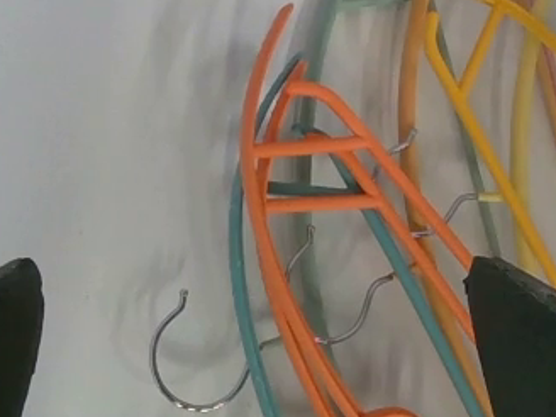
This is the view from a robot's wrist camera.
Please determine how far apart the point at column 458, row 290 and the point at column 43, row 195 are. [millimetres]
216 millimeters.
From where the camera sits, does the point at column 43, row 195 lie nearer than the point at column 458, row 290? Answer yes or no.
Yes.
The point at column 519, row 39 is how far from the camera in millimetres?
424 millimeters.
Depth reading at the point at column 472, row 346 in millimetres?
380 millimeters.
